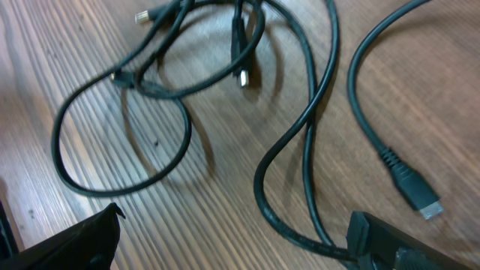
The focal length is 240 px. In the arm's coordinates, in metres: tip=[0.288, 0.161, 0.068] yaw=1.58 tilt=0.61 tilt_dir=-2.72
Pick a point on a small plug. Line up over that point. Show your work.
Small plug: pixel (418, 194)
Going straight down, the gripper lands at: (269, 198)
Gap right in the image ≈ 0.088 m
Gap up in the image ≈ 0.007 m
Image right, in the arm's axes = (cos(yaw), sin(yaw)) = (cos(1.58), sin(1.58)) = (-0.009, 1.000)
Image up, in the arm's axes = (-sin(yaw), cos(yaw)) = (-1.000, -0.009)
Move = gap right * image right + gap up * image up = 0.088 * (-0.009, 1.000) + 0.007 * (-1.000, -0.009) = (-0.008, 0.088) m
New position = tip + move = (0.288, 0.161) + (-0.008, 0.088) = (0.280, 0.249) m
Distance to move = sqrt((-0.008)^2 + 0.088^2) = 0.088 m
Lined up to begin with (within 0.02 m)? 0.088 >= 0.02, so no
